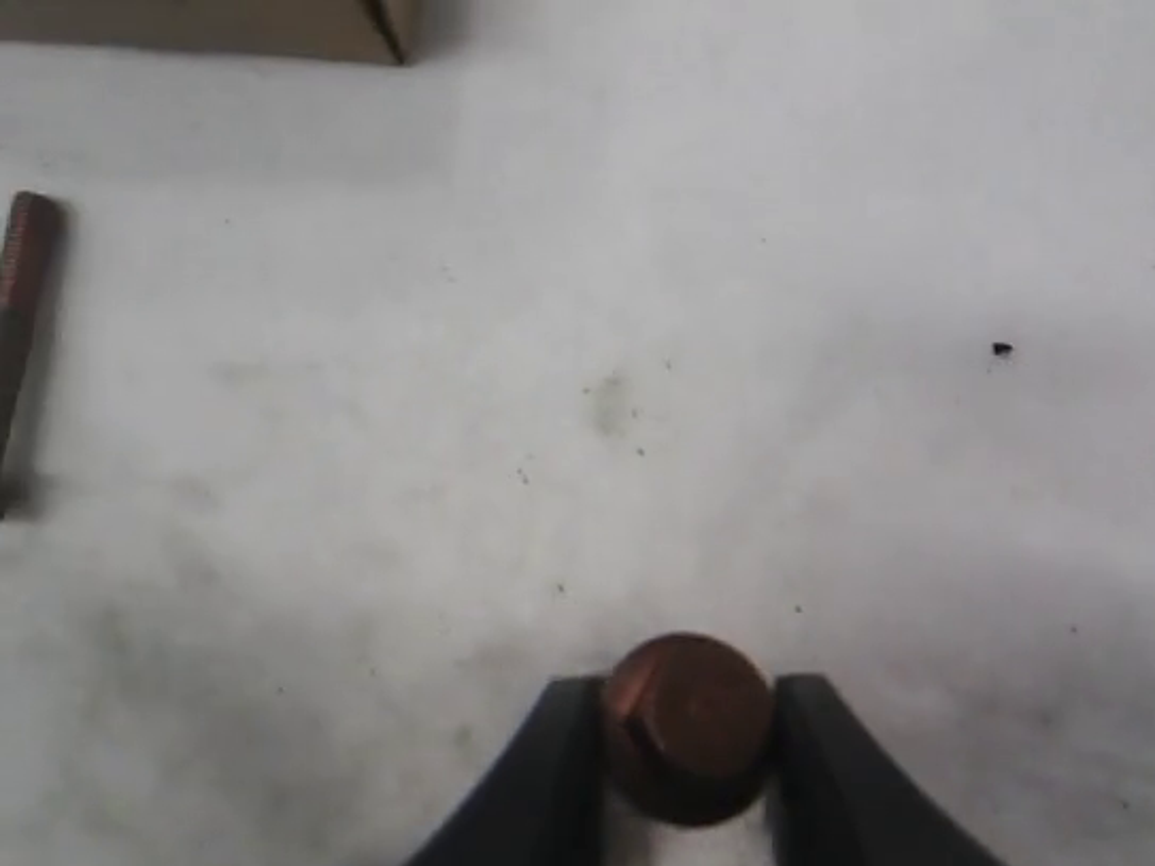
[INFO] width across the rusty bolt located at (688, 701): 1.7 centimeters
